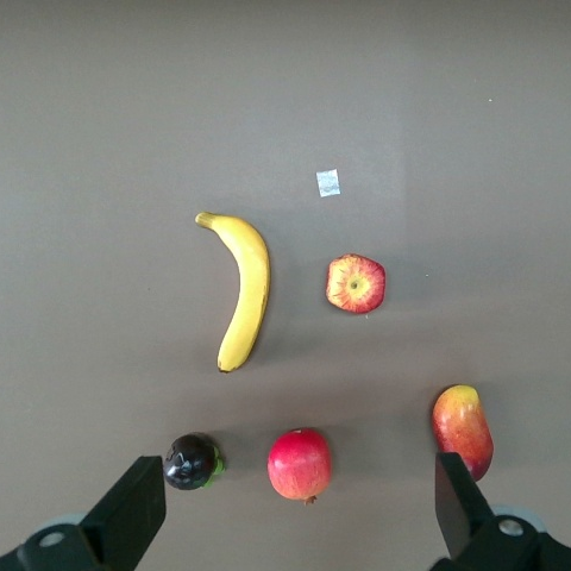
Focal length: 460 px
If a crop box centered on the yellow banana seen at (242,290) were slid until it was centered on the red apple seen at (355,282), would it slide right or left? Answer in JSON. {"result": "right"}
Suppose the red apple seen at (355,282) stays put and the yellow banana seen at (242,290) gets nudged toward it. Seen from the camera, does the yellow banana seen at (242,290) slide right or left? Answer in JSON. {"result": "right"}
